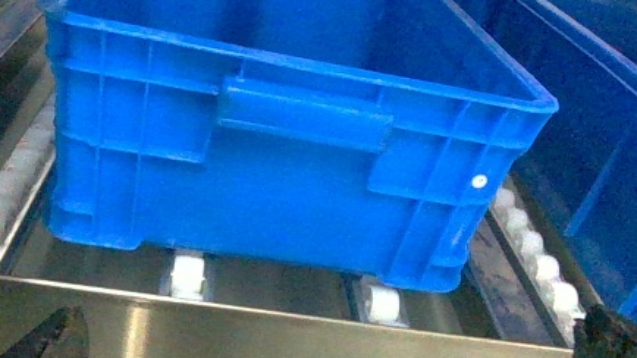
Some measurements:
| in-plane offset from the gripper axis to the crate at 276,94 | left: 0.005 m, then down: 0.051 m |
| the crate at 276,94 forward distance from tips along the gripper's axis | 0.243 m |
